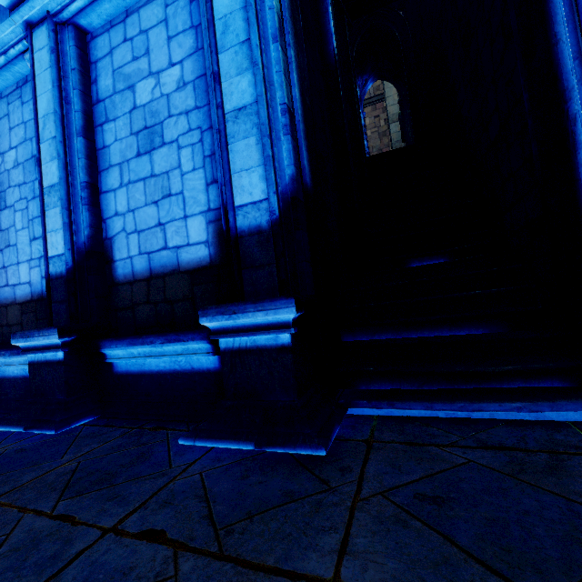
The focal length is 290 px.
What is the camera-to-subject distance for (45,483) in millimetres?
2209

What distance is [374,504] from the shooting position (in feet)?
5.17

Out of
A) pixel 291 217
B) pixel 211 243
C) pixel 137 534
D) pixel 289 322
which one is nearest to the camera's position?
pixel 137 534

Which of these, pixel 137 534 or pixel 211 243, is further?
pixel 211 243

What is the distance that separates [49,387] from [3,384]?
2.00 m

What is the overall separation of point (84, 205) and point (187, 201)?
1639 millimetres

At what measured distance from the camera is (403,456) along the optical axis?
2.00 metres

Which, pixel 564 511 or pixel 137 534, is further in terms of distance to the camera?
pixel 137 534

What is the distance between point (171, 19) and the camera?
3.81 meters

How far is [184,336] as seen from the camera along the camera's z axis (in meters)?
3.25

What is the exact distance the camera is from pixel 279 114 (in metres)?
2.96

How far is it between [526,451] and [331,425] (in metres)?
1.32

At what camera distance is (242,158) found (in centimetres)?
297

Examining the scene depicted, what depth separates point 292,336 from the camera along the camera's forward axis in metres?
2.57

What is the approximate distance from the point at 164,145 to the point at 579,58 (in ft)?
13.9

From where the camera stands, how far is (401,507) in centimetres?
153

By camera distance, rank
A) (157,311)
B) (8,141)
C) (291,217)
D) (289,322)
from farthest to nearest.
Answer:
1. (8,141)
2. (157,311)
3. (291,217)
4. (289,322)

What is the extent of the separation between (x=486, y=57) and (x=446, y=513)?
16.7 feet

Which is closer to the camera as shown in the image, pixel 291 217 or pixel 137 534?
pixel 137 534

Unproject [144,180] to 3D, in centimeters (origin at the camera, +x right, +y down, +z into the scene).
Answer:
(-199, -150, 395)

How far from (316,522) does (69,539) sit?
4.40 ft

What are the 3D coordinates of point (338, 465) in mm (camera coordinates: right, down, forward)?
(327, 1193, 1994)

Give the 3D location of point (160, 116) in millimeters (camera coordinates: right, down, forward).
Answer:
(-1736, -2317, 3871)
